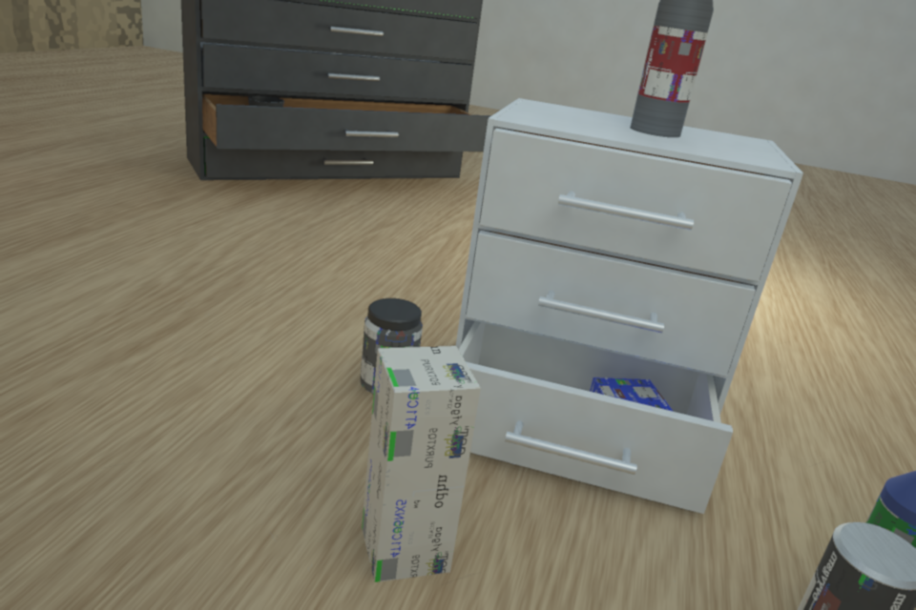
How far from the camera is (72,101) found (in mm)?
2199

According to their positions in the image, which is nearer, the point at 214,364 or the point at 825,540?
the point at 825,540

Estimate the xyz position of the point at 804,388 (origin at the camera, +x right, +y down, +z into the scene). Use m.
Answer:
(0.534, 0.129, 1.060)

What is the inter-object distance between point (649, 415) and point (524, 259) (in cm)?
22.1

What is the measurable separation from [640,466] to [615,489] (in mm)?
42

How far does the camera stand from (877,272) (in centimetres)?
164.8

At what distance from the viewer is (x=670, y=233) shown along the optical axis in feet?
2.431

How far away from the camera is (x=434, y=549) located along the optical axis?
0.619 m

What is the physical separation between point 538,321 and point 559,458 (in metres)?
0.162

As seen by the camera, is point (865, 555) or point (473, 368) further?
point (473, 368)

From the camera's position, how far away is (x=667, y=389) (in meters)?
0.918

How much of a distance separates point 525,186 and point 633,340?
219 mm

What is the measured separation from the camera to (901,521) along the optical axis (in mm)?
667

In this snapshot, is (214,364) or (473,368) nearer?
(473,368)

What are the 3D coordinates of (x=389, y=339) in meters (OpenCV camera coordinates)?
(-0.084, 0.043, 0.845)

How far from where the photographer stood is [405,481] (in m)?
0.574

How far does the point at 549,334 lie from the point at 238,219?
842mm

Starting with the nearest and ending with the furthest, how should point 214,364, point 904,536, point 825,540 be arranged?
point 904,536 → point 825,540 → point 214,364

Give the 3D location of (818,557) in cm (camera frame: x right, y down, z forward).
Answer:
(37.7, 26.4, 72.1)

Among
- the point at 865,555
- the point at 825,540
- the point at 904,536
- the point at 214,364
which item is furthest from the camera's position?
the point at 214,364

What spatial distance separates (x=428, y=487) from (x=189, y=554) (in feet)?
0.755

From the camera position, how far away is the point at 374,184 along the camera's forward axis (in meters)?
1.779

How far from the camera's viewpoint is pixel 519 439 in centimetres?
72.9
